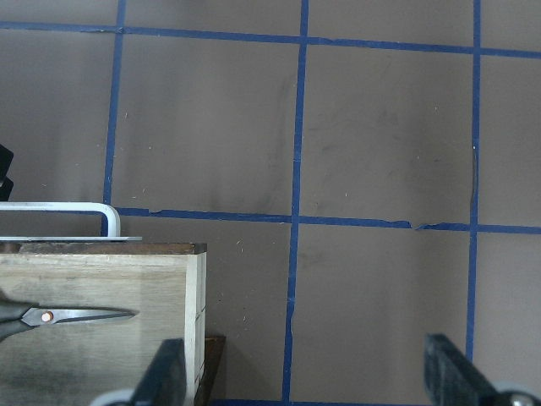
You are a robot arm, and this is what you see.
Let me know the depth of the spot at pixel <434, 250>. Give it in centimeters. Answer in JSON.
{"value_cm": 51.6}
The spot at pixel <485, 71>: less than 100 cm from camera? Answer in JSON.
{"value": true}
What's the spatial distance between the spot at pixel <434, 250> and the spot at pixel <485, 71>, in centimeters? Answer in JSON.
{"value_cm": 25.1}
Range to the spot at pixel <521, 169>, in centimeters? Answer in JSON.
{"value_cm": 52.3}
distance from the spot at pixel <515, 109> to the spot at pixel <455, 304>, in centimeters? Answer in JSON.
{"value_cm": 27.4}
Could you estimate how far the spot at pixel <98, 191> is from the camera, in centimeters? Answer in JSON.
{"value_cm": 50.5}
